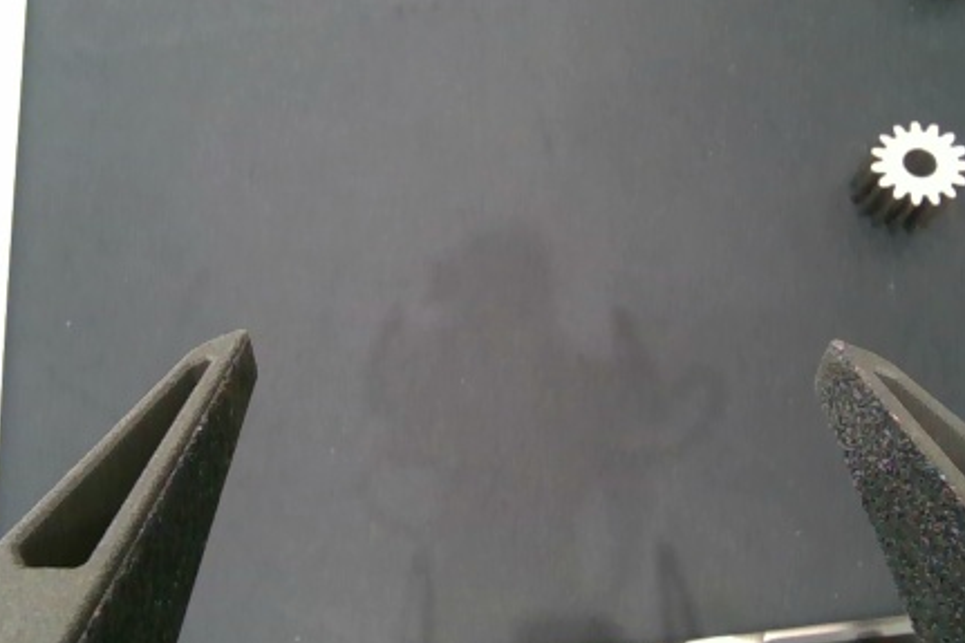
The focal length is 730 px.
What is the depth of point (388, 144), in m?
0.382
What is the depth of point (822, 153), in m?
0.357
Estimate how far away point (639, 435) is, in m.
0.331
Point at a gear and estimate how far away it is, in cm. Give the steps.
Location: (912, 175)
Edges: (880, 145), (940, 206)
Size in pixels = √((940 - 880)² + (206 - 145)²) = 86 px
True size ≈ 3.8 cm
Depth = focal length · true size / size in pixels = 730 · 3.8 / 86 = 32.3 cm
